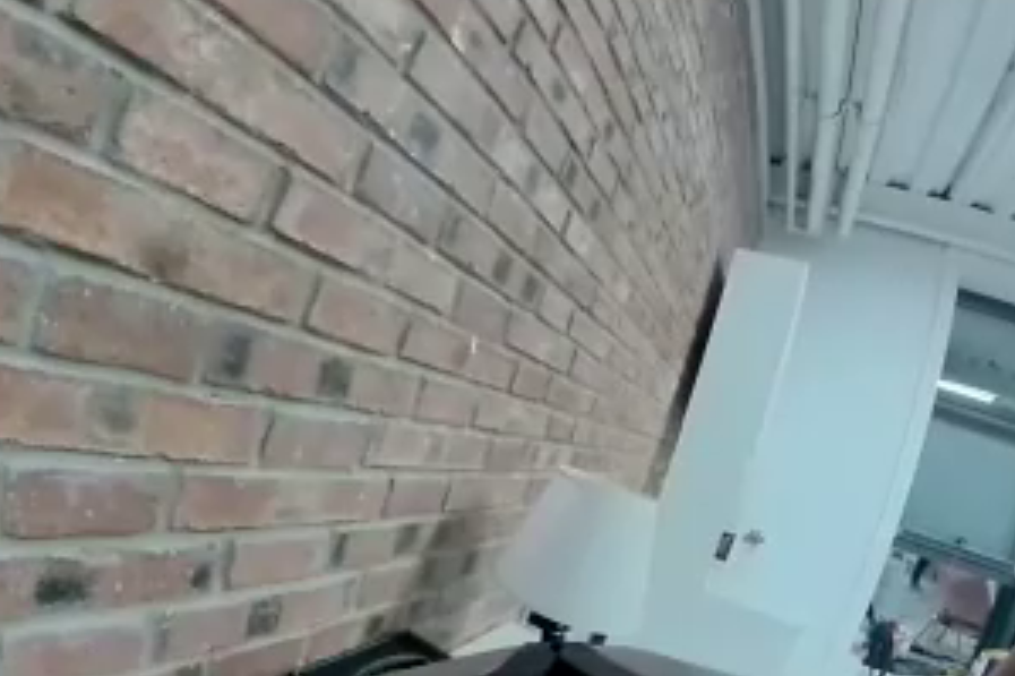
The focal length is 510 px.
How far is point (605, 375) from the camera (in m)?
1.086
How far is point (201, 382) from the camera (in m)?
0.326
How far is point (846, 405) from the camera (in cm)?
245.4
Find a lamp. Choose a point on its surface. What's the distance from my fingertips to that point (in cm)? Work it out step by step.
Where the fingertips would meet: at (579, 619), depth: about 11.0 cm
Lamp: at (582, 555), depth: about 61.3 cm
Forward = object depth - fingertip depth = 61.3 - 11.0 = 50.3 cm
Right of the fingertips: about 3.8 cm
Down from the fingertips: about 15.9 cm
Total distance = sqrt(forward^2 + right^2 + down^2) = sqrt(50.3^2 + 3.8^2 + 15.9^2) = 52.9 cm
